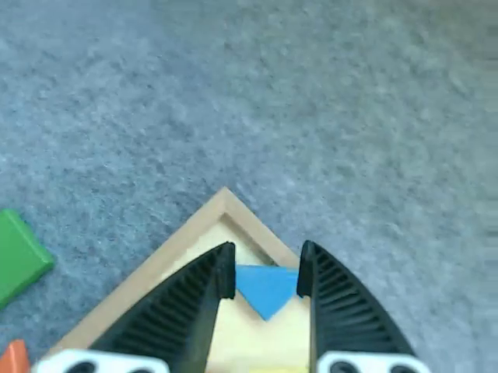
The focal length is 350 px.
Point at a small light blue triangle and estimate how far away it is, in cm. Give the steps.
Position in the image: (266, 290)
Endpoints: (262, 318), (267, 266)
Apparent size = √((267 − 262)² + (318 − 266)²) = 52 px
True size ≈ 2.4 cm
Depth = focal length × true size / apparent size = 350 × 2.4 / 52 = 16.2 cm
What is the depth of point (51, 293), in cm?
16.4
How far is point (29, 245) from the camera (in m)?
0.161
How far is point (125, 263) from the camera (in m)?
0.172
